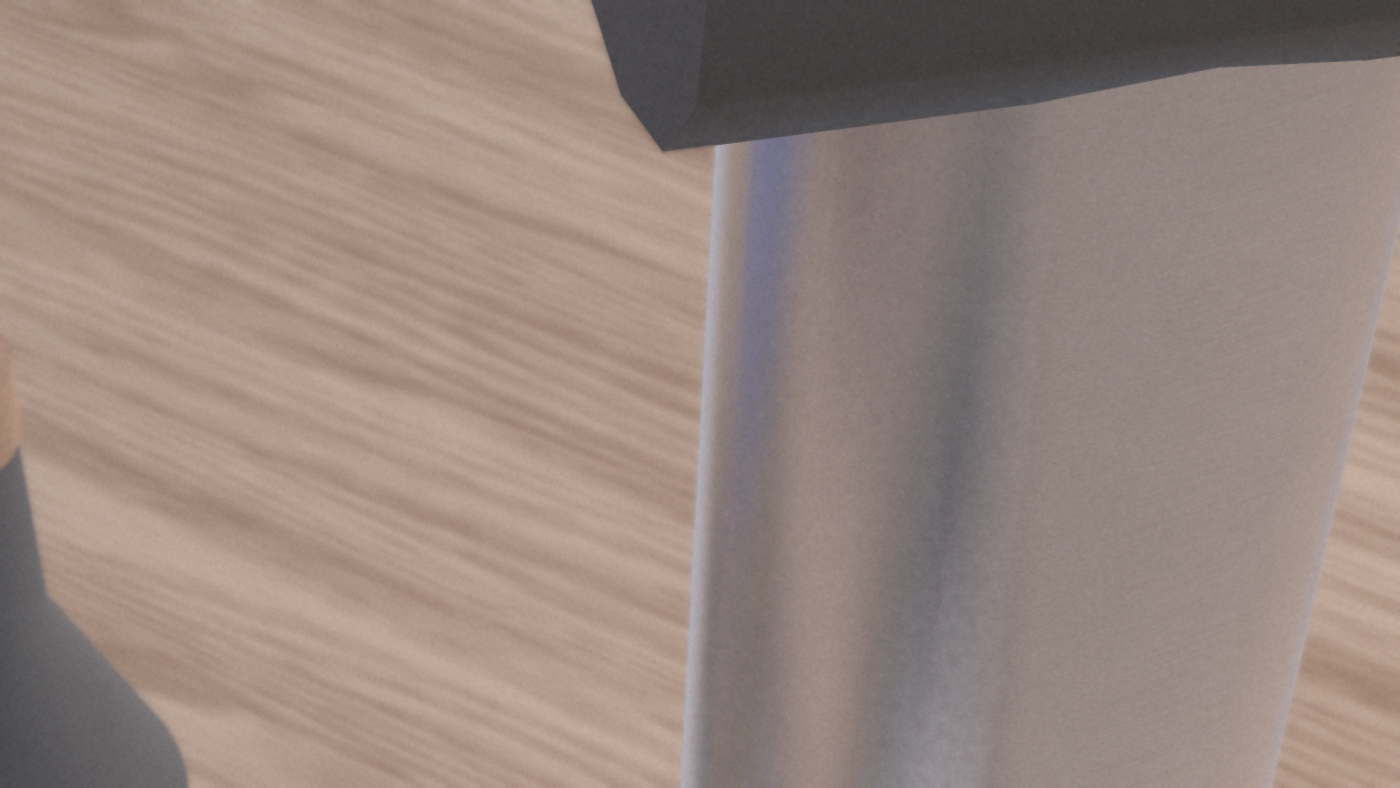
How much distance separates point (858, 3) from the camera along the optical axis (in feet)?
1.158

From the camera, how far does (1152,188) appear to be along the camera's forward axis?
0.393m

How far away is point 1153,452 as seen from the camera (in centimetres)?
42.0

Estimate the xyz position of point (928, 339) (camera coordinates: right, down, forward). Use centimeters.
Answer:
(2.1, -0.5, 41.3)

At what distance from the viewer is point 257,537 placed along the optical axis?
83.60 inches

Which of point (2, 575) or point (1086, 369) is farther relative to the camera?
point (2, 575)

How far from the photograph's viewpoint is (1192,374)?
41.4 cm

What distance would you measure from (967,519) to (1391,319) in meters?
1.845

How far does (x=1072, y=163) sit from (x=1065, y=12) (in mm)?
33

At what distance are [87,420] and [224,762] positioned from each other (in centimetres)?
23.6

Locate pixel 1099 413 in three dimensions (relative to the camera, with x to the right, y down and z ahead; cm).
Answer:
(3.7, 0.2, 41.6)

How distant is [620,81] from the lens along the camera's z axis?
39.7 centimetres

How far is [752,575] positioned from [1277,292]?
0.075 m

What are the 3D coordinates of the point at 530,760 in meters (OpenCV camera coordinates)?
(-0.077, 0.166, 2.024)

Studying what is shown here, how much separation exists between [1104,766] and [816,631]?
33 mm

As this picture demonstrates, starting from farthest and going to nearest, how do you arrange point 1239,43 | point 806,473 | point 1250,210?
point 806,473 > point 1250,210 > point 1239,43

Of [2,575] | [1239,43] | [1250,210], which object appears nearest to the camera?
[1239,43]

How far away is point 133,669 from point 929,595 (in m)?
1.649

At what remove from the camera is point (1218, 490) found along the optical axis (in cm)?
43.0

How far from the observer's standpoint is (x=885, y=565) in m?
0.440

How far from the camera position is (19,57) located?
237.8cm

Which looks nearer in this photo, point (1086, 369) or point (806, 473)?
point (1086, 369)
